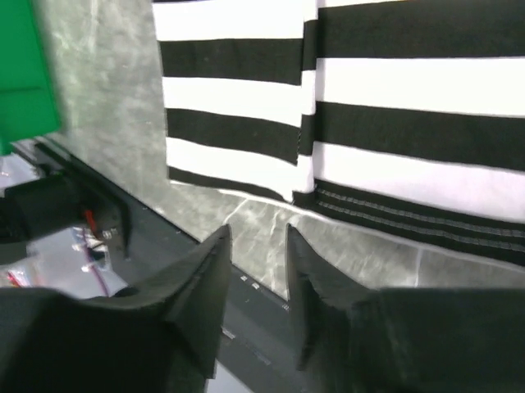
1. Does the hand's line of travel pass the striped cloth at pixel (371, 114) at a distance of 0.033 m or less?
no
2. Still short of the striped cloth after the jaws advance 0.05 m straight ahead?
no
